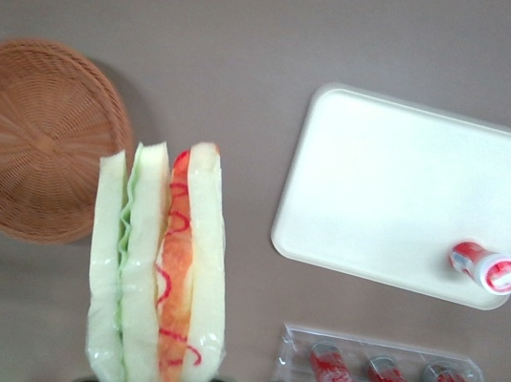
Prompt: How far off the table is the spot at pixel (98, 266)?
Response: It's 44.5 cm up.

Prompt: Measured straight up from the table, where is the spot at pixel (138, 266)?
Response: Its height is 44.7 cm.

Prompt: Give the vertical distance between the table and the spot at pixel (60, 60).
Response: It's 4.3 cm up.

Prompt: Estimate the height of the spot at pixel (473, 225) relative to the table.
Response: Its height is 0.0 cm.

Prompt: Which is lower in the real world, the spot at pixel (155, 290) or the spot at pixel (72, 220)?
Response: It's the spot at pixel (72, 220).

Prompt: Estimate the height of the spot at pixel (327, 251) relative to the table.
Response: It's 0.0 cm up.

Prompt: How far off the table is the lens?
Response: The camera is at 57.3 cm.

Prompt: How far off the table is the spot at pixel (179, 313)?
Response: It's 45.8 cm up.

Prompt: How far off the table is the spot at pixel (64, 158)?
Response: It's 1.6 cm up.

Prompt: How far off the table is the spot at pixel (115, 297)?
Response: It's 45.3 cm up.

